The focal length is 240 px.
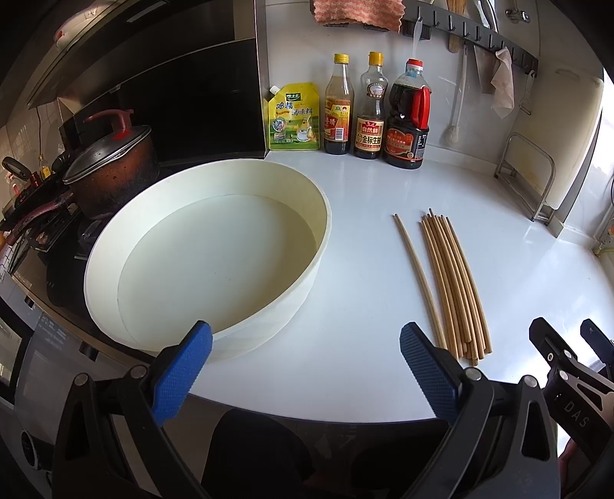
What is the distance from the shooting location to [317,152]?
53.4 cm

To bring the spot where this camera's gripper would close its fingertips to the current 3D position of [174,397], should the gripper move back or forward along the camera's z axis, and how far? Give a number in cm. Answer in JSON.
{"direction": "back", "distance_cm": 6.5}

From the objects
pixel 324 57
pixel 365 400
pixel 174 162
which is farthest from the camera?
pixel 174 162

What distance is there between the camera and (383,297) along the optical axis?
25.1cm

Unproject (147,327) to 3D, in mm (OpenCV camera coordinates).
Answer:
(-164, 73, 194)

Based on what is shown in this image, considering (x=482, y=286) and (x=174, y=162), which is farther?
(x=174, y=162)

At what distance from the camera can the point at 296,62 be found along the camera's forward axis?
41.5cm

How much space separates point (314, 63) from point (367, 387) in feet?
2.03

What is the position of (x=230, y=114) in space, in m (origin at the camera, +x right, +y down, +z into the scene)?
(-0.178, -0.332, 0.453)

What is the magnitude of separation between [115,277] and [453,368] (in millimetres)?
342

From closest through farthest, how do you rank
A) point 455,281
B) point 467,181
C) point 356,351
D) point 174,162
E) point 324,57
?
point 356,351 → point 455,281 → point 324,57 → point 467,181 → point 174,162

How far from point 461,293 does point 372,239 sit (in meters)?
0.14

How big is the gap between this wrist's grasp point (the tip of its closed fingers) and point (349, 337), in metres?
0.11

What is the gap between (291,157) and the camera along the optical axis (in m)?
0.51

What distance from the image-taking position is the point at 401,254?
29.5 cm

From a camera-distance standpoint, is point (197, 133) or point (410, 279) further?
point (197, 133)

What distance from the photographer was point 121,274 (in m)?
0.24

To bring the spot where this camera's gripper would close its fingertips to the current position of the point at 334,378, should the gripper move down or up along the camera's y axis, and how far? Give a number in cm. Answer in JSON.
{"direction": "down", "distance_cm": 7.4}

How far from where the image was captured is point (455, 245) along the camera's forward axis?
0.977 ft

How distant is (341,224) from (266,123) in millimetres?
344

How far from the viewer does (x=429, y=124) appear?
47.5 centimetres

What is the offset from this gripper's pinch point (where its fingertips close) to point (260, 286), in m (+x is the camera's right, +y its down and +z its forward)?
(-0.046, -0.005, 0.102)

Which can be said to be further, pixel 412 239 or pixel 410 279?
pixel 412 239

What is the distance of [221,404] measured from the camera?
0.568 ft

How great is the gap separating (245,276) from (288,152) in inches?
15.97

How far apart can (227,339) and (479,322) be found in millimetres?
262

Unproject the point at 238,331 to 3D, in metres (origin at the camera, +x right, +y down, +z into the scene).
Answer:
(-0.043, 0.047, 0.141)
